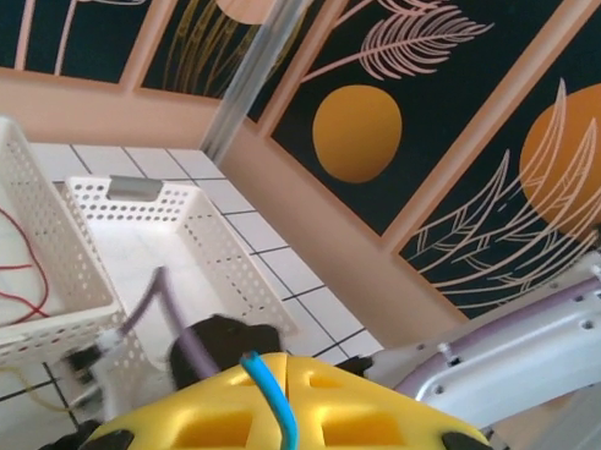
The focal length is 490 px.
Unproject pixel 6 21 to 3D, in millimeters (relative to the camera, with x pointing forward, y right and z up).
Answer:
(590, -378, 262)

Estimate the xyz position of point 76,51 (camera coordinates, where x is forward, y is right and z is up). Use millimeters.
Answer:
(686, -331, 256)

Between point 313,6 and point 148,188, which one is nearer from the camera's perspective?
point 148,188

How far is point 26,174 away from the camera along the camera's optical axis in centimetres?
57.7

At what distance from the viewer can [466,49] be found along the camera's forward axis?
750mm

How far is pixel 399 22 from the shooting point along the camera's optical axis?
2.635ft

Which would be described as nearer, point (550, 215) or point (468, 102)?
point (550, 215)

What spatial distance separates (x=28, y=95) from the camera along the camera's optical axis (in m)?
0.68

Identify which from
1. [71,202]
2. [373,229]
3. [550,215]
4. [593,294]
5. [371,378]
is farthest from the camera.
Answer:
[373,229]

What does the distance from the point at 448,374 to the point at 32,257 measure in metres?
0.47

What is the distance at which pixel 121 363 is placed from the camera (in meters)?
0.47

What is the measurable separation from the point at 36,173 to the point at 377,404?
59.6 cm

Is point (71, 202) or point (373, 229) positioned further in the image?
point (373, 229)

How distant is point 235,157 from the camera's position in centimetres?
102.7

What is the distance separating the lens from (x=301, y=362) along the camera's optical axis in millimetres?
88

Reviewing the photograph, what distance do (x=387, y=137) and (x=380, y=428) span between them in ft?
2.62

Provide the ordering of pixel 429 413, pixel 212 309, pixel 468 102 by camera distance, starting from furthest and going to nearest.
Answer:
pixel 468 102, pixel 212 309, pixel 429 413

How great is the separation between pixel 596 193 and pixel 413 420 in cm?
72.6

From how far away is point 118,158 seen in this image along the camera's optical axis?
2.680 feet

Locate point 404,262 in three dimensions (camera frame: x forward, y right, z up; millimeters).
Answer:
(846, 178, -63)

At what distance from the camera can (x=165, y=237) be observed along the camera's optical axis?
0.72 meters

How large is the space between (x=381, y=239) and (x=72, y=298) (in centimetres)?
52.7

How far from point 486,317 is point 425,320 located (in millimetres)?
524
